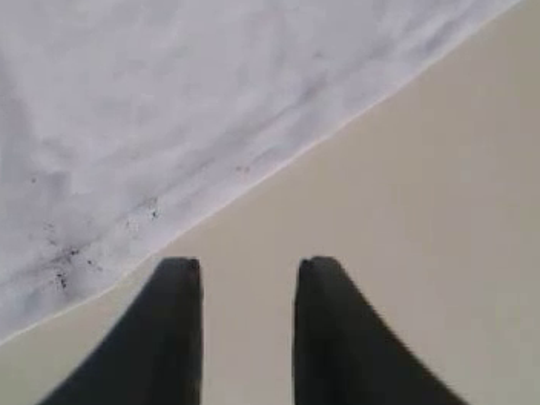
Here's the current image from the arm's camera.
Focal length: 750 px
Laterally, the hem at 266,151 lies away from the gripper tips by one centimetre right.
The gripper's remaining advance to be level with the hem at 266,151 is twenty centimetres.
